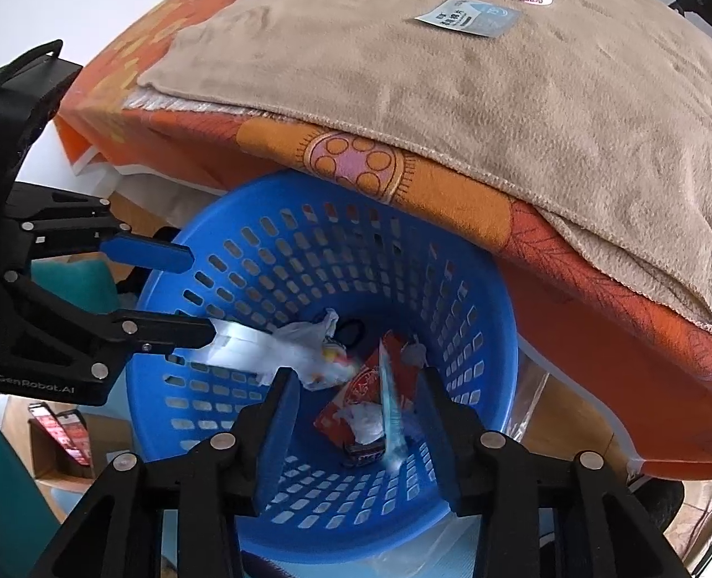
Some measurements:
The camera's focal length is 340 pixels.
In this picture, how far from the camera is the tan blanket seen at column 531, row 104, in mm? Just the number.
142
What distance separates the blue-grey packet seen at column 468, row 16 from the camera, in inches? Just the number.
6.9
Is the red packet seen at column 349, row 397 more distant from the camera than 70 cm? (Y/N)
N
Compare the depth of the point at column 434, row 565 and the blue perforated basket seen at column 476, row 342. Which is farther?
point at column 434, row 565
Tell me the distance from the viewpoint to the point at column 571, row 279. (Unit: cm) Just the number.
12.1
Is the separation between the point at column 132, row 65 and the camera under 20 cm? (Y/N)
N
